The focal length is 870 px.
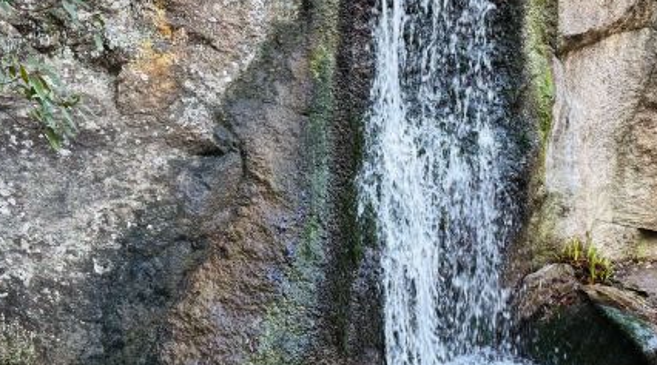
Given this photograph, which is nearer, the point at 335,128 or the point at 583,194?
the point at 335,128

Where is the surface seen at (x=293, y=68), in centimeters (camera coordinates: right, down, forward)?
(-18, -58, 444)

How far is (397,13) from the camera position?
4817 millimetres

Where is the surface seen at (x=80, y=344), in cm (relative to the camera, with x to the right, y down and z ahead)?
(-113, 74, 391)

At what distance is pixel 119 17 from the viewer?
4.13 m

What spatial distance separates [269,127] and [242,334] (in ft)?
3.41

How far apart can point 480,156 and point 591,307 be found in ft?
3.35

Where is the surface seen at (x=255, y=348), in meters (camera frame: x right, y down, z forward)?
(-0.36, 0.82, 4.23)

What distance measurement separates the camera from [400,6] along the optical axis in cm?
483

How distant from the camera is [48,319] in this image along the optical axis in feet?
12.6

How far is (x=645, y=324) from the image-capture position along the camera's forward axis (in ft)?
14.8

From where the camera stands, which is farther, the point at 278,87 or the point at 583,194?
the point at 583,194

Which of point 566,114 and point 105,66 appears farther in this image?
point 566,114

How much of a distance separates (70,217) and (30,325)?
20.3 inches

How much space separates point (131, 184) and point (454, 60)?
197 cm

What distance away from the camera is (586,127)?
18.0ft

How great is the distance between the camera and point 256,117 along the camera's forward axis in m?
4.33

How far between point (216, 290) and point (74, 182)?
85 cm

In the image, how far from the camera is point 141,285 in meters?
4.05

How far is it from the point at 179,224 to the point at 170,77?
71 cm

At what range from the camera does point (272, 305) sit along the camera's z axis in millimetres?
4306
